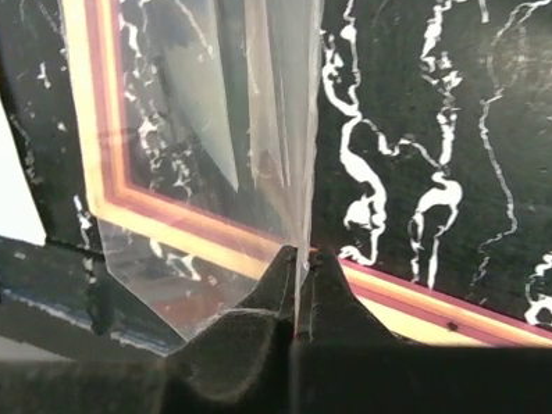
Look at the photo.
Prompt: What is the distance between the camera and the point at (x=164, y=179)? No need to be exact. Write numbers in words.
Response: thirty-nine centimetres

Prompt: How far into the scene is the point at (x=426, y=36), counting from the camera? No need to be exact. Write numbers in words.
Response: twenty-six centimetres

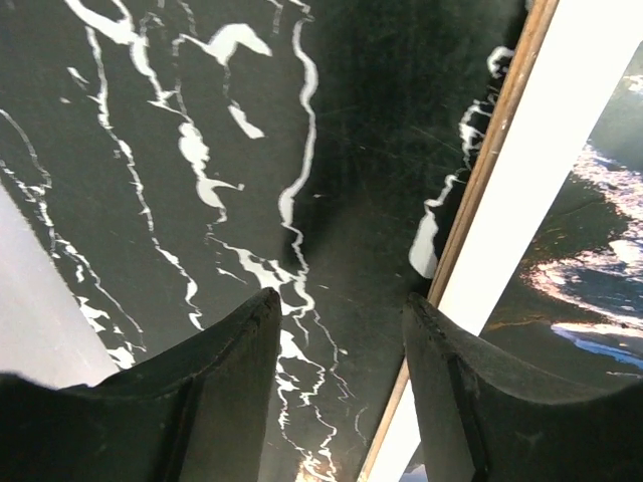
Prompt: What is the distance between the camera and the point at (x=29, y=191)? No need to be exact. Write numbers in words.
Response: sixteen centimetres

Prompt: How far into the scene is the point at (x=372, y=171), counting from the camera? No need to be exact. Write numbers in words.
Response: twelve centimetres

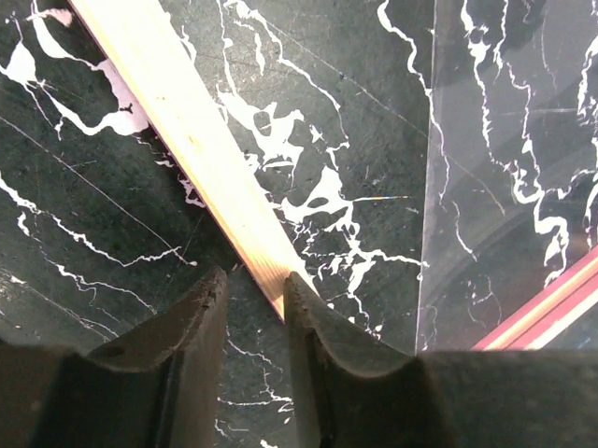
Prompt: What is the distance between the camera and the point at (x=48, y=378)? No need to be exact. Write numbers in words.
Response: three centimetres

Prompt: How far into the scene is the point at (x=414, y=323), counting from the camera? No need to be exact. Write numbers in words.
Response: twenty-four centimetres

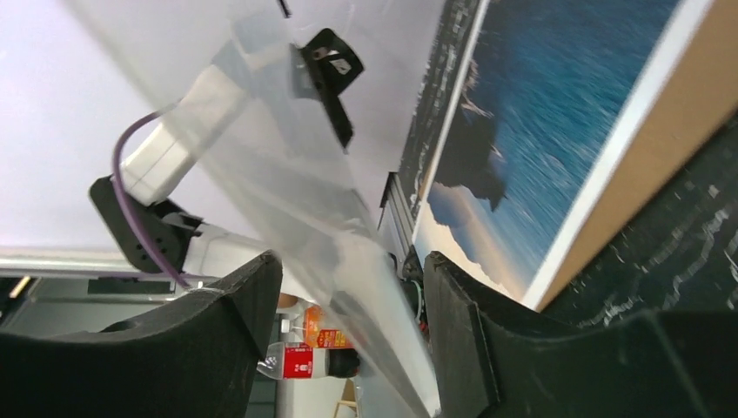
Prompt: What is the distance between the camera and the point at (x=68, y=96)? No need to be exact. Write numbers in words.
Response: sixty-two centimetres

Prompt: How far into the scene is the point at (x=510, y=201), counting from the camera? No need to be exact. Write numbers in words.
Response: thirty-seven centimetres

